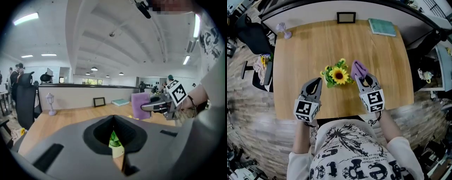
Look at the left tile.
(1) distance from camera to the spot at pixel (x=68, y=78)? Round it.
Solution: Approximately 3.7 m
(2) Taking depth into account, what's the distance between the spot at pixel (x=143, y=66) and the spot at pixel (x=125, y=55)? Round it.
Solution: Approximately 2.3 m
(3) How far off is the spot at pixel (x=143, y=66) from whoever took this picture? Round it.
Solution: Approximately 4.8 m
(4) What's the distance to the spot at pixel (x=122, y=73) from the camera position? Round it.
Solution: Approximately 5.9 m
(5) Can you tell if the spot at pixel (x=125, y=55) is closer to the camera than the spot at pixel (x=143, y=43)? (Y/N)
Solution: N
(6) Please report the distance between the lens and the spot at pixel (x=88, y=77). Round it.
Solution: Approximately 5.9 m
